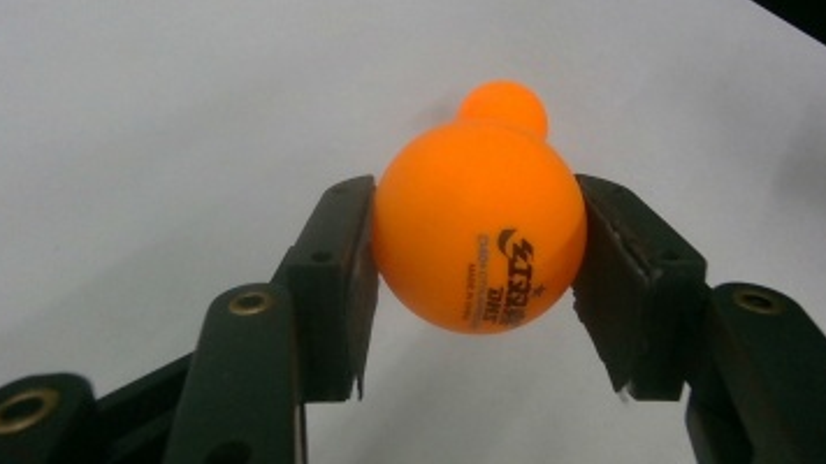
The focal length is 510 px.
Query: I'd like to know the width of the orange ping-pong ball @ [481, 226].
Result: Just about 3.5 cm.
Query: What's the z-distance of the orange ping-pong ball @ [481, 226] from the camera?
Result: Approximately 6.8 cm.
